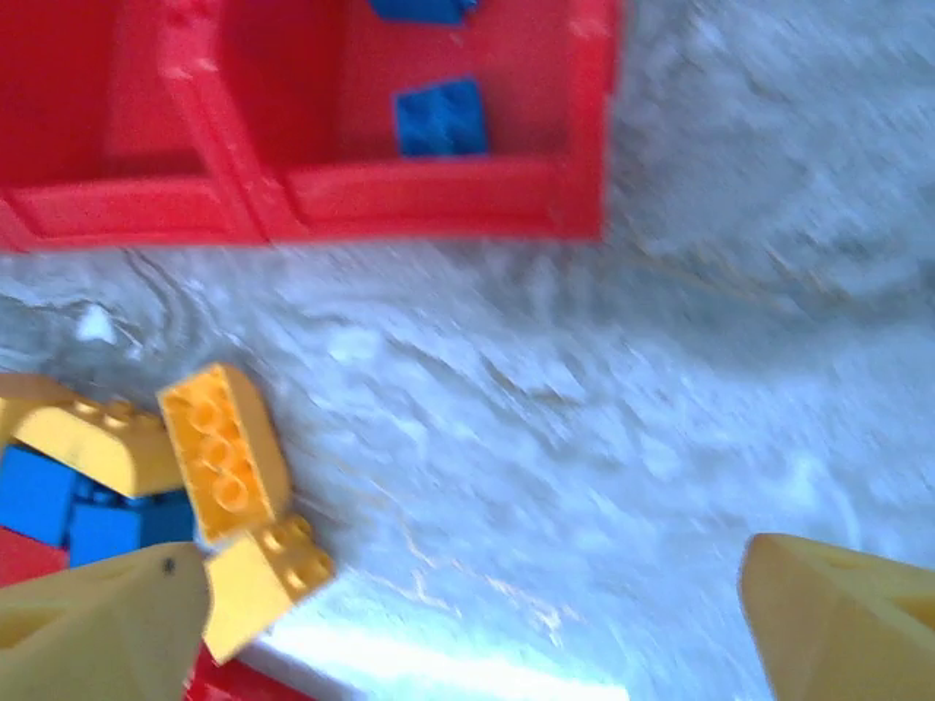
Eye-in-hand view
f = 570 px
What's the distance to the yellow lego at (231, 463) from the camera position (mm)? 217 mm
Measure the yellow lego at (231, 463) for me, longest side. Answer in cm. 6.3 cm
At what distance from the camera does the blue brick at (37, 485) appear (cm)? 22.7 cm
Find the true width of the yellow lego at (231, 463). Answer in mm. 37 mm
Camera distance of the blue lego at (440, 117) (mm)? 206 mm
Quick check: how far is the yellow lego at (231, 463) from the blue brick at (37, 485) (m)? 0.084 m
